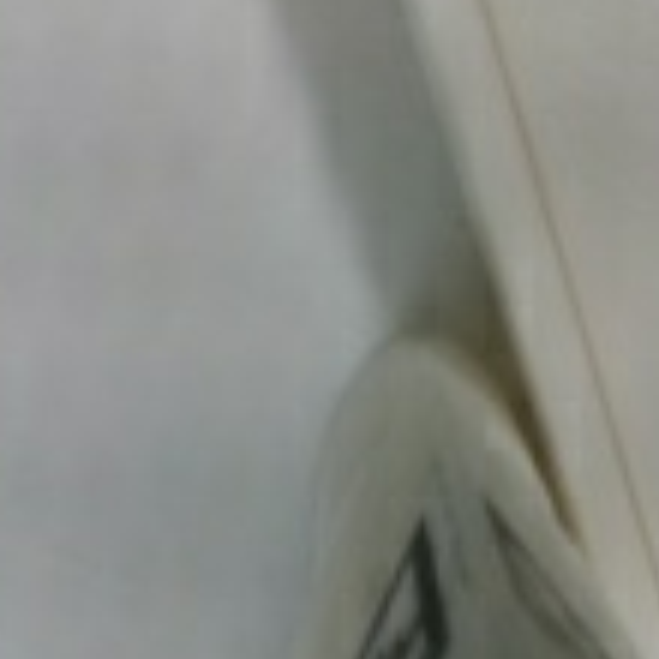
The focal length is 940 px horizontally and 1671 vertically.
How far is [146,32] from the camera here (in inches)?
5.43

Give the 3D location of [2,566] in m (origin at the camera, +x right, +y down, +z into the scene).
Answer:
(-0.049, 0.020, 0.145)

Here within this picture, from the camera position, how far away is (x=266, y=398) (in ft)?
0.469

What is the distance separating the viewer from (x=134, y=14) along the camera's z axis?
13.8 cm

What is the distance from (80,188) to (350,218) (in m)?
0.039

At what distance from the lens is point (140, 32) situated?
0.138 meters

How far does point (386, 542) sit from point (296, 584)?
5.0cm

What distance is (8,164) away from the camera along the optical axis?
139 millimetres

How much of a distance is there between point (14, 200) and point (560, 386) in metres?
0.078

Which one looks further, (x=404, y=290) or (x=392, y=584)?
(x=404, y=290)

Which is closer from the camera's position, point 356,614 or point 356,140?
point 356,614

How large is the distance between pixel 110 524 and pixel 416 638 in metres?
0.074

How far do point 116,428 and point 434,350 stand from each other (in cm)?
4.8

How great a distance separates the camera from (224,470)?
0.144 m

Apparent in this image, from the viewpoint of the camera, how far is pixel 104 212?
140 millimetres

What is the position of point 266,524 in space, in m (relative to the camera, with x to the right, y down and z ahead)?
(-0.010, 0.017, 0.145)

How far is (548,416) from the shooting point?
11.8 cm

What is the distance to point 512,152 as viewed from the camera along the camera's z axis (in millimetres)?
113

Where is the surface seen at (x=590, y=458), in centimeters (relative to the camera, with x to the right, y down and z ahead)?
(3.3, 0.9, 11.8)

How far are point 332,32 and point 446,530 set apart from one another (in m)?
0.061

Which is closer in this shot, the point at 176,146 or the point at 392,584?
the point at 392,584
